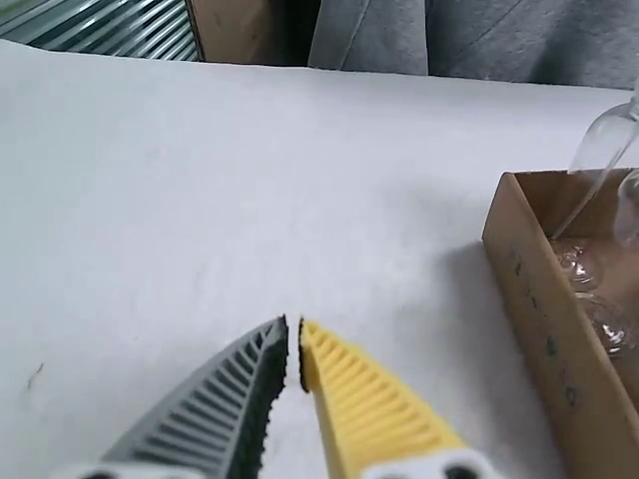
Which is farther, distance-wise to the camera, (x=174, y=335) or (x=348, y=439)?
(x=174, y=335)

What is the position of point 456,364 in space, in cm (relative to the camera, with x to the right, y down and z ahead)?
(7.0, 6.4, 23.2)

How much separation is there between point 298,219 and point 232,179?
6.9cm

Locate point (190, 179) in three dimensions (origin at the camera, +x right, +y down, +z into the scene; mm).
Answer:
(-101, -47, 347)

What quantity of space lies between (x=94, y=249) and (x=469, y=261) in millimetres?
243

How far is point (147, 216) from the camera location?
0.321 m

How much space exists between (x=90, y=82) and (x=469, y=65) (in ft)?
1.196

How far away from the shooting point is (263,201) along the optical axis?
1.077ft

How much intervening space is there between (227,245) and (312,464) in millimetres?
149

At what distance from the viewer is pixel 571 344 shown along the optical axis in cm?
18.5

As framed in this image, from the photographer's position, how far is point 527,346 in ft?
0.739

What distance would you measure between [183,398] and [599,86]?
43.1cm

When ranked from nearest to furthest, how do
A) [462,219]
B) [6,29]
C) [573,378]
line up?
[573,378], [462,219], [6,29]

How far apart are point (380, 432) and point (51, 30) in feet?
2.166

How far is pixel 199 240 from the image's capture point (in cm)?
30.2

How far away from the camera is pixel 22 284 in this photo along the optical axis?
0.274 metres

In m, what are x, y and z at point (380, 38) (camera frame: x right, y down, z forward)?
(0.053, -0.181, 0.404)

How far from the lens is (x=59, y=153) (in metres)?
0.369

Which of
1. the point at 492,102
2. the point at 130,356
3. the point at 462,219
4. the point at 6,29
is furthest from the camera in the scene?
the point at 6,29

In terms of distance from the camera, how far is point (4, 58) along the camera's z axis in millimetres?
488

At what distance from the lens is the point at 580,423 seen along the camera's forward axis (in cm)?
17.9

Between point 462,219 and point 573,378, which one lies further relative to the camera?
point 462,219

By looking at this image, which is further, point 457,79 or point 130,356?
point 457,79
